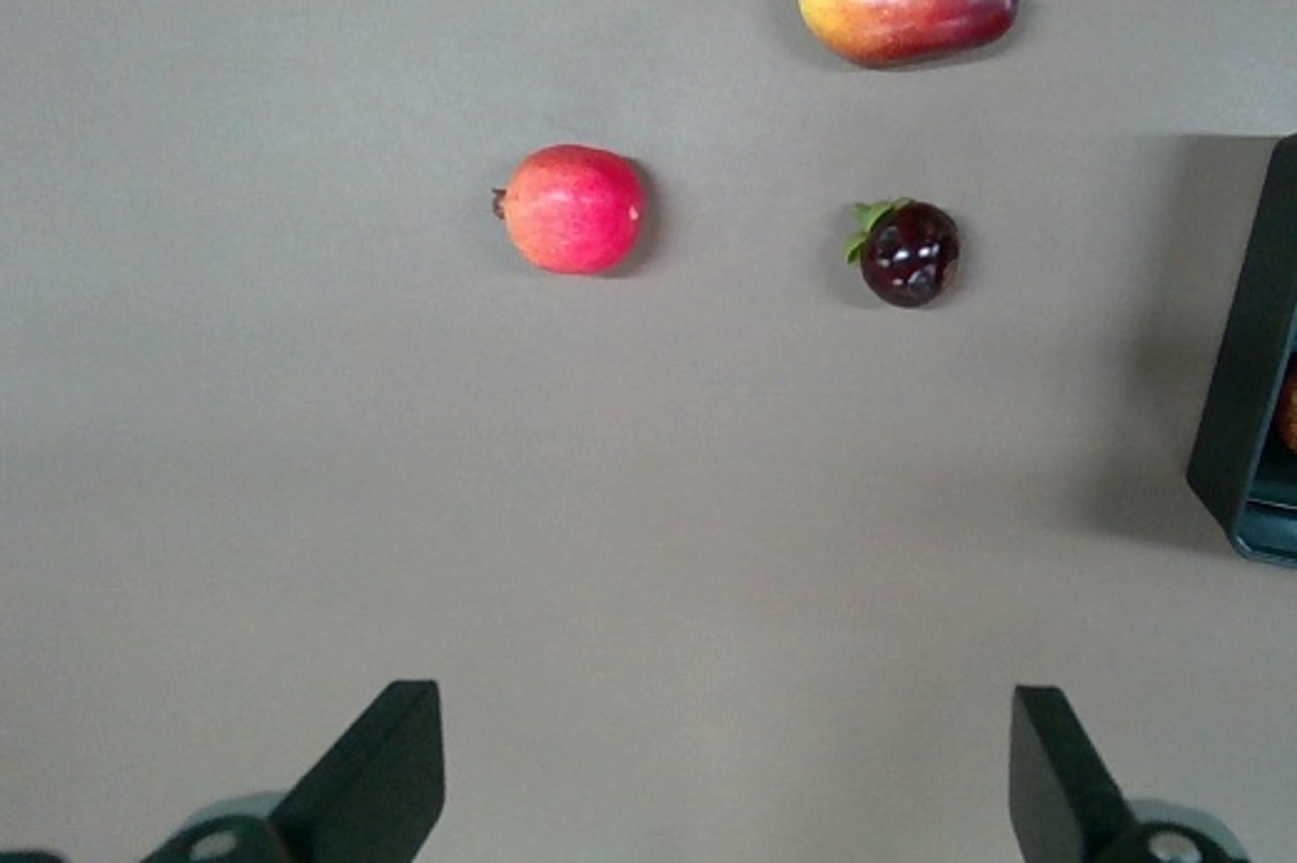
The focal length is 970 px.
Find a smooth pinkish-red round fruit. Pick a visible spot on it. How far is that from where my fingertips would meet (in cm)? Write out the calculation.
Where the fingertips would meet: at (725, 735), depth ~ 16.4 cm
Smooth pinkish-red round fruit: at (569, 208), depth ~ 54.7 cm
Ahead = object depth - fingertip depth = 54.7 - 16.4 = 38.3 cm
Right of the fingertips ~ -11.2 cm
Down from the fingertips ~ -15.4 cm
Straight-line distance = sqrt(ahead**2 + right**2 + down**2) = sqrt(38.3**2 + (-11.2)**2 + (-15.4)**2) = 42.8 cm
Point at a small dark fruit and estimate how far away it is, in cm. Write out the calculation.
Position in the image: (904, 248)
Opposite edges: (902, 200), (902, 305)
Span in pixels = 305 - 200 = 105 px
Actual span ~ 6.0 cm
Depth = focal length * actual span / span in pixels = 970 * 6.0 / 105 = 55.4 cm
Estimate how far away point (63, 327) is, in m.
0.643
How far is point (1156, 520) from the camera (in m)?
0.617
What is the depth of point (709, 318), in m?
0.613
